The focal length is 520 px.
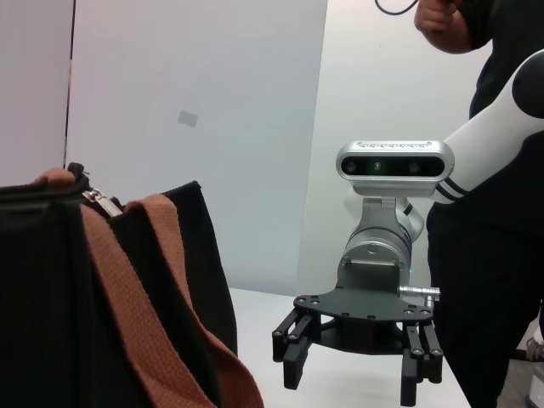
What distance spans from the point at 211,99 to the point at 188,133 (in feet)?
0.219

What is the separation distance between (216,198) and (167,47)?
259mm

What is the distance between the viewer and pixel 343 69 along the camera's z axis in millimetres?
1866

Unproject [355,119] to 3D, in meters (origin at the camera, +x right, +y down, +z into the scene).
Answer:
(0.323, -0.315, 1.877)

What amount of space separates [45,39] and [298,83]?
15.61 inches

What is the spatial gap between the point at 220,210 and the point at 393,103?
3.871 ft

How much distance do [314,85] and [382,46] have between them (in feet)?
3.704

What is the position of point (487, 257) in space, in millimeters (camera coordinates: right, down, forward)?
(378, 88, 892)

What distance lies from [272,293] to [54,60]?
20.41 inches

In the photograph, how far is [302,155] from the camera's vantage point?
0.841m

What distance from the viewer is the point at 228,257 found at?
2.879 ft

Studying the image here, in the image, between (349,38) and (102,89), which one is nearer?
(102,89)

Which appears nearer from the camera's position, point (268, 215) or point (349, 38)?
point (268, 215)

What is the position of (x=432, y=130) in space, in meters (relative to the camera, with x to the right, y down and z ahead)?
(0.591, -0.270, 1.855)

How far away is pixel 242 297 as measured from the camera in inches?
32.51

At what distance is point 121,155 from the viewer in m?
0.881

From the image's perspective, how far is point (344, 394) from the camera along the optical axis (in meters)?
0.538

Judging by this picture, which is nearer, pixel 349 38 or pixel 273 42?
pixel 273 42

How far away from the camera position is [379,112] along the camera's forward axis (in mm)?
1863

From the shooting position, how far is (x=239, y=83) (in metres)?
0.840

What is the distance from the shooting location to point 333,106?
6.188ft
